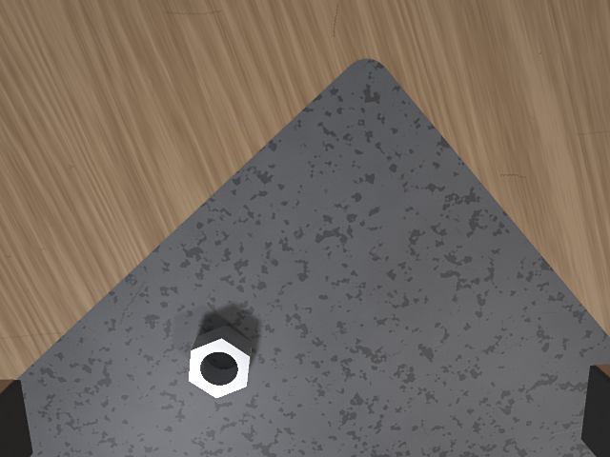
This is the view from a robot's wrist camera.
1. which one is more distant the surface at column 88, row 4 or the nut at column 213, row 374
the nut at column 213, row 374
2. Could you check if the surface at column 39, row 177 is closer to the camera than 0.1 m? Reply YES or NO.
NO
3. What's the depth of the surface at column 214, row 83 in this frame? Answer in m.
approx. 0.203 m
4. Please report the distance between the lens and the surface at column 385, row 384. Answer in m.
approx. 0.240 m
